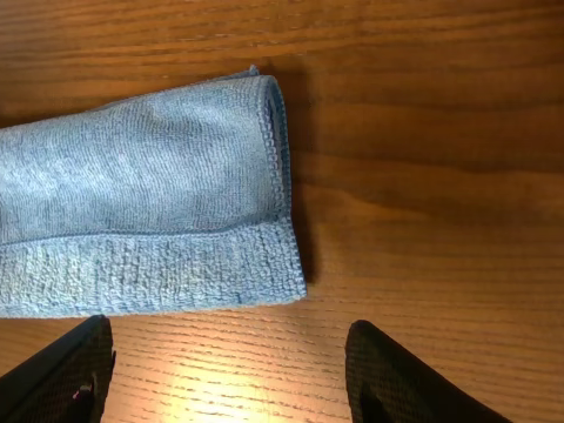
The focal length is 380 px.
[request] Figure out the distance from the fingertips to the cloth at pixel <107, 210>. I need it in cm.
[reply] about 11.7 cm
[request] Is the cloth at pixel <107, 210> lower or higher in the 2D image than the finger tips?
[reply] higher
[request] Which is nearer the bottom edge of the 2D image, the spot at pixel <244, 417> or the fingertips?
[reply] the spot at pixel <244, 417>
